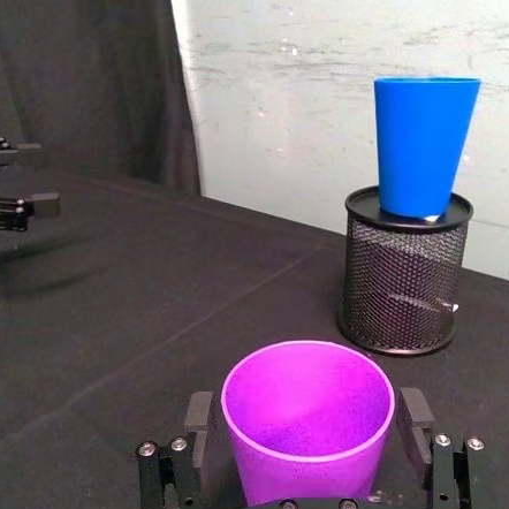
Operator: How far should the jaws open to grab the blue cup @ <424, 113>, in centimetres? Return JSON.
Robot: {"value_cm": 4.9}
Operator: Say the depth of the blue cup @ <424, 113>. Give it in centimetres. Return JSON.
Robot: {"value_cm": 25.7}
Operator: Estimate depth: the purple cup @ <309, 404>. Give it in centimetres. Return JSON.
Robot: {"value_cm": 20.6}
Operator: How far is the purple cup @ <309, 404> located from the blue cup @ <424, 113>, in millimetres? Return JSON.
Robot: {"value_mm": 172}
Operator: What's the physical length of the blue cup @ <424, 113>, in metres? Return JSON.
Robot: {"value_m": 0.084}
